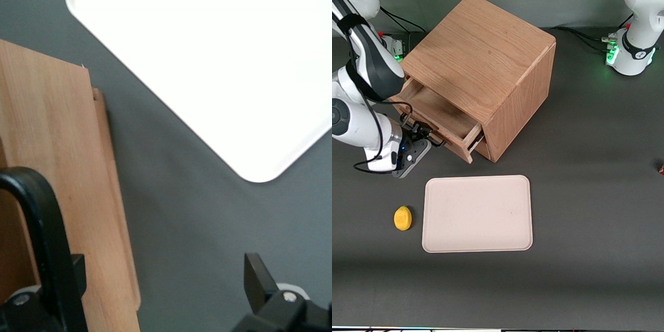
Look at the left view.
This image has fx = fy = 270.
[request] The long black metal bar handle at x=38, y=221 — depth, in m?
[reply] 0.107
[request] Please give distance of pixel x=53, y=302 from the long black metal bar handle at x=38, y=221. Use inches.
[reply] 1.3
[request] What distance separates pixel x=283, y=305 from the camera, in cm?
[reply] 8.9
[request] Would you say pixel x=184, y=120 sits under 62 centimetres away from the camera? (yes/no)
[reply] Yes.
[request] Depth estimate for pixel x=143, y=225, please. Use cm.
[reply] 40.6
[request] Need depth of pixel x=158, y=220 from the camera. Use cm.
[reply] 39.6
